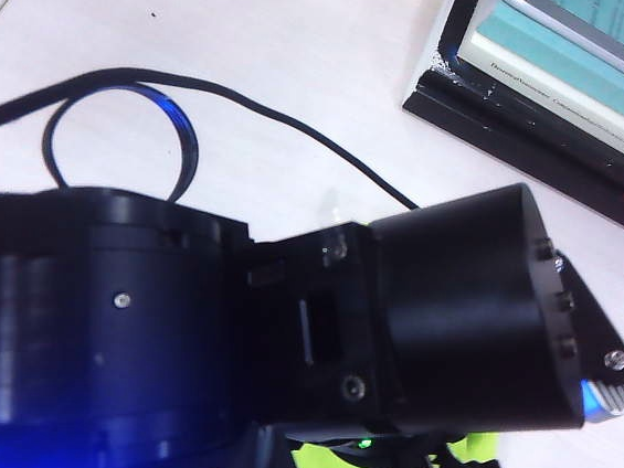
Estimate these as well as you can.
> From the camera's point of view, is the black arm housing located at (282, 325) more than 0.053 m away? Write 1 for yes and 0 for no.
1
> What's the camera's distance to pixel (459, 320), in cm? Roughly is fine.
Looks like 10 cm.
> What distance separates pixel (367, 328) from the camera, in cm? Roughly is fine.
That's 11 cm.
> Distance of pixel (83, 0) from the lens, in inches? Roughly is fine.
Close to 16 in.
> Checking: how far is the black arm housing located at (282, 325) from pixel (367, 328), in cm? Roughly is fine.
I'd say 2 cm.
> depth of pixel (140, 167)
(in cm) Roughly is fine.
38 cm.
